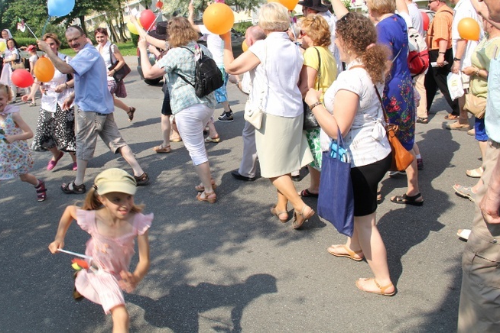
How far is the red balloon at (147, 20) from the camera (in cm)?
696.5
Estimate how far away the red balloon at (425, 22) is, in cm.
793.6
